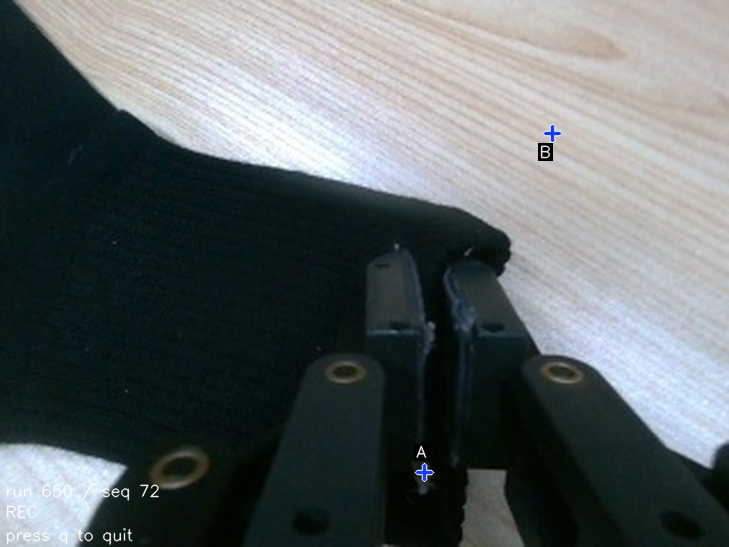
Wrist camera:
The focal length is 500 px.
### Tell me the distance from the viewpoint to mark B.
about 5.2 inches

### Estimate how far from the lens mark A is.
about 3.2 inches

